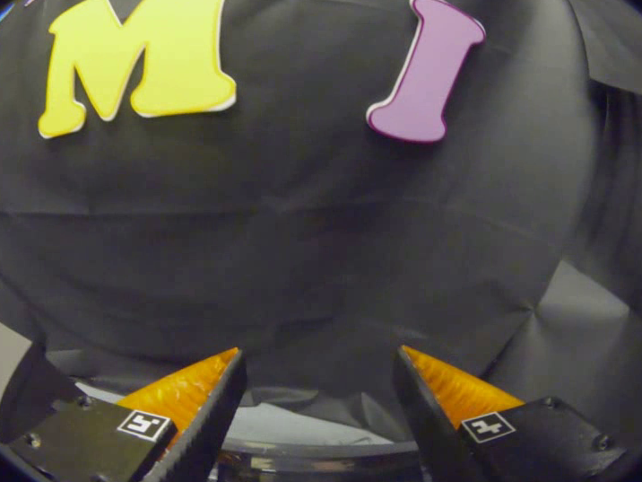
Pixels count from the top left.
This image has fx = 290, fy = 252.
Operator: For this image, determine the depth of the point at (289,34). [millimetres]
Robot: I'd say 248 millimetres.
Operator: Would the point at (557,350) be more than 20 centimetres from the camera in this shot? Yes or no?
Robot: Yes.
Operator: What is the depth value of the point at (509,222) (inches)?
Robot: That's 16.8 inches.
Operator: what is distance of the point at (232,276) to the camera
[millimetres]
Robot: Its depth is about 460 millimetres.
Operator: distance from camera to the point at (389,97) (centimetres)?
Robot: 31.0 centimetres or so.
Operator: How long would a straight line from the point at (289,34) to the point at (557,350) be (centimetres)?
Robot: Best guess: 73.8 centimetres.
